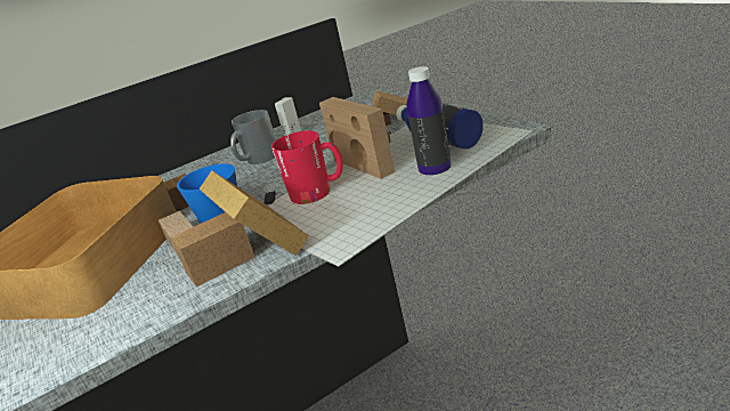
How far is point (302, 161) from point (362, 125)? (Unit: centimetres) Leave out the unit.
11.3
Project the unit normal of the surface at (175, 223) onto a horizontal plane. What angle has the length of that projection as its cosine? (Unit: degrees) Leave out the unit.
90
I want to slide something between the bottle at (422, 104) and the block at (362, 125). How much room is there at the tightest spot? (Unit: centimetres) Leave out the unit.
3.9
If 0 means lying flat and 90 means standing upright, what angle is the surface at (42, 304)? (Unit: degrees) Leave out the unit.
90
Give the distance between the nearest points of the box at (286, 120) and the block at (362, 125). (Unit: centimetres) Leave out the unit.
15.3
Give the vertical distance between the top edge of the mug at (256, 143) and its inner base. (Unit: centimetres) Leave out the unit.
7.7
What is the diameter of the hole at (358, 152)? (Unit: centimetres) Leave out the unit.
4.8
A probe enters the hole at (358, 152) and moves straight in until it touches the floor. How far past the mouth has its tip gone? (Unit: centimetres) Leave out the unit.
1.5
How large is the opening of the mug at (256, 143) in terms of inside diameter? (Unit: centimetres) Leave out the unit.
6.7
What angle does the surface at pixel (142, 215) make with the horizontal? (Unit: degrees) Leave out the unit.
90
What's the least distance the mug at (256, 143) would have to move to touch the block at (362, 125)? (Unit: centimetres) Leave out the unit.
13.8
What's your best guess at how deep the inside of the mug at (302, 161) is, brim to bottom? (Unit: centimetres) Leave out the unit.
9.2
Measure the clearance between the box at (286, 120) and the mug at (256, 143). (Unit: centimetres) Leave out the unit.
2.8
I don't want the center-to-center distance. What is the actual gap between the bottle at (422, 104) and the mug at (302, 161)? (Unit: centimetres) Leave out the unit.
11.5
